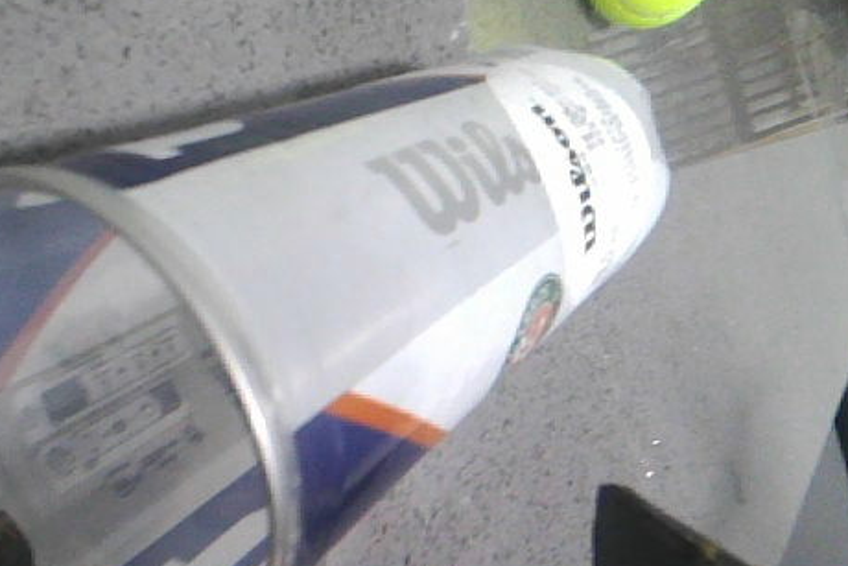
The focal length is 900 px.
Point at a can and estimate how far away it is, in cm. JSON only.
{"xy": [174, 347], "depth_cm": 19.3}
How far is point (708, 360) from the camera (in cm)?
48.2
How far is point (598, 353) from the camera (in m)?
0.369
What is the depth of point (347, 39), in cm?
27.2
